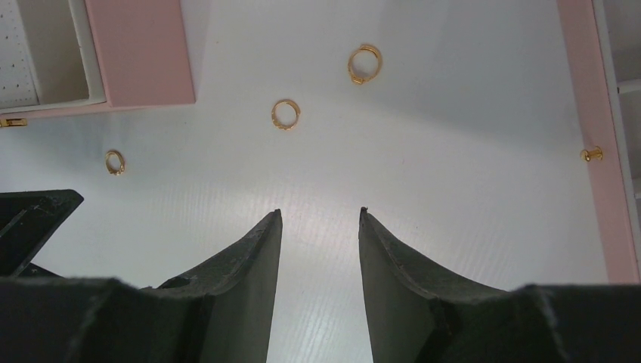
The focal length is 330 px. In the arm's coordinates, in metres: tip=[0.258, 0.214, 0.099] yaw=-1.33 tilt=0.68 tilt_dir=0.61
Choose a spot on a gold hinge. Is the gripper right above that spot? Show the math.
Gold hinge: pixel (10, 122)
Going straight down, the gripper lands at: (356, 172)
Error right in the image ≈ -0.225 m
Error up in the image ≈ 0.036 m
Image right, in the arm's axes = (cos(yaw), sin(yaw)) = (cos(-1.33), sin(-1.33)) = (0.238, -0.971)
Image up, in the arm's axes = (-sin(yaw), cos(yaw)) = (0.971, 0.238)
Move = error right × image right + error up × image up = -0.225 × (0.238, -0.971) + 0.036 × (0.971, 0.238) = (-0.019, 0.227) m
Goal = tip + move = (0.258, 0.214) + (-0.019, 0.227) = (0.239, 0.441) m
Distance to move = √((-0.019)² + 0.227²) = 0.228 m
Lined up (within 0.02 m)? 0.228 ≥ 0.02, so no
